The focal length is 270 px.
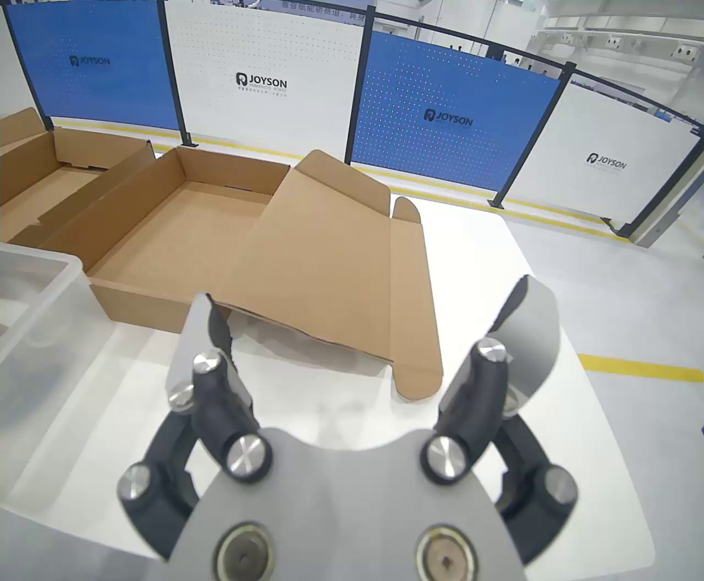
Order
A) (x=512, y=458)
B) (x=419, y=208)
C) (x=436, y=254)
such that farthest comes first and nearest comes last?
(x=419, y=208)
(x=436, y=254)
(x=512, y=458)

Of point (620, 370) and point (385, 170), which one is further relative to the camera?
point (385, 170)

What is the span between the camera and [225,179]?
49.2 cm

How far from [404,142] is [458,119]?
447 mm

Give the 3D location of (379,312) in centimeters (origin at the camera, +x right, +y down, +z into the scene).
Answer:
(3.5, 4.1, 33.5)

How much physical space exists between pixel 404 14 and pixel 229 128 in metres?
1.754

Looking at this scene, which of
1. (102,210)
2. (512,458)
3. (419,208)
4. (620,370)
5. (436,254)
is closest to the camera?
(512,458)

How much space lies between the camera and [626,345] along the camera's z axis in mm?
1450

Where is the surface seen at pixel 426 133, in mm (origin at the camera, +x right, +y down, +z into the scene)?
(617, -1214, 2137)

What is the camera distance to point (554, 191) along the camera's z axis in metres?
2.315

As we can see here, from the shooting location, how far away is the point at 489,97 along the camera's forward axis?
1.894 m

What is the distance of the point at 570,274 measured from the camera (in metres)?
1.838

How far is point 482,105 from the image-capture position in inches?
76.44

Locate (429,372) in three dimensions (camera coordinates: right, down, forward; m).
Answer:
(0.090, 0.106, 0.302)

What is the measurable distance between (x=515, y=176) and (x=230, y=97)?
2.512 metres

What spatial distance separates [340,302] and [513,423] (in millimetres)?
243

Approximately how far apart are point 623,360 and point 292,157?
2785 millimetres

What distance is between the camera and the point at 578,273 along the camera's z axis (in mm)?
1857

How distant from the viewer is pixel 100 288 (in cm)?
24.7

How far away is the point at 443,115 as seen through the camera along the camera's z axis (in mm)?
2023

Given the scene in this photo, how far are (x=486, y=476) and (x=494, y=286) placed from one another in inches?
11.02
